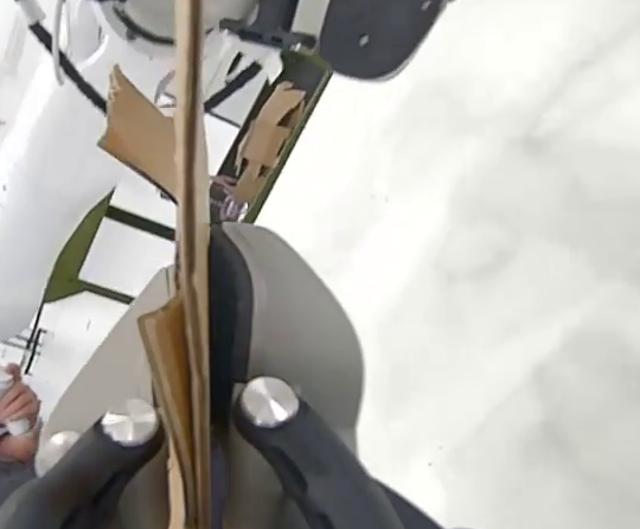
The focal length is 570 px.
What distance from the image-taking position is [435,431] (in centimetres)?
33.5

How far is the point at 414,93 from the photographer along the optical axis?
1.508 ft

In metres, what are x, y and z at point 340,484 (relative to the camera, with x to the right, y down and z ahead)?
(0.002, 0.029, 0.076)

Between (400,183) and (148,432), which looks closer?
(148,432)

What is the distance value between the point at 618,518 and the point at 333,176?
0.372m

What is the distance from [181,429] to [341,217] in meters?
0.425

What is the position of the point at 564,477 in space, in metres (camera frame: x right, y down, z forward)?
(0.104, 0.091, 0.260)

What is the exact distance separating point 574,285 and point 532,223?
46 millimetres

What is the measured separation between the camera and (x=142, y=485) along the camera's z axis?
8.1 cm

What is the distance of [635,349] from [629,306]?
0.019 meters

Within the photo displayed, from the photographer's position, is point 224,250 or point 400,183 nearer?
point 224,250

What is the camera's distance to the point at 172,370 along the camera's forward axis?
8.9cm

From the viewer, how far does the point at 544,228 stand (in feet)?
1.018

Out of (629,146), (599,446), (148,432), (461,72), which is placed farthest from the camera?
(461,72)

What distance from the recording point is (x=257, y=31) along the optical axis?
0.637 ft

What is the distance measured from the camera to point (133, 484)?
0.260ft

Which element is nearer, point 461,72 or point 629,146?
point 629,146

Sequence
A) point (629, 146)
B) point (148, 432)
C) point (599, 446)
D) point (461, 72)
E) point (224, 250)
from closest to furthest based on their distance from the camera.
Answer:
point (148, 432)
point (224, 250)
point (599, 446)
point (629, 146)
point (461, 72)

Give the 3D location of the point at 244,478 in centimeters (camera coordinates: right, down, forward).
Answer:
(-1.2, 3.2, 8.5)

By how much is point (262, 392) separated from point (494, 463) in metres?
0.239

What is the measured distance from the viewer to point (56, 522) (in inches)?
2.62

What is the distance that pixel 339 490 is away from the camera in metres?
0.076

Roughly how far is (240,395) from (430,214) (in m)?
0.327
